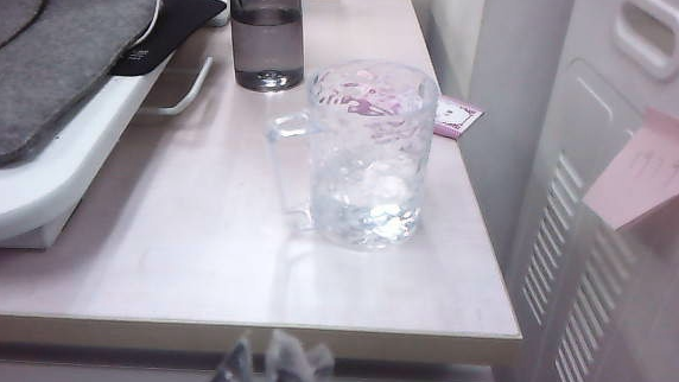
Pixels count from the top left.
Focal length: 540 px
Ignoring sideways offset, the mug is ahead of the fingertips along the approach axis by 19.4 centimetres.
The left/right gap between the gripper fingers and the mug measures 4.2 centimetres right.
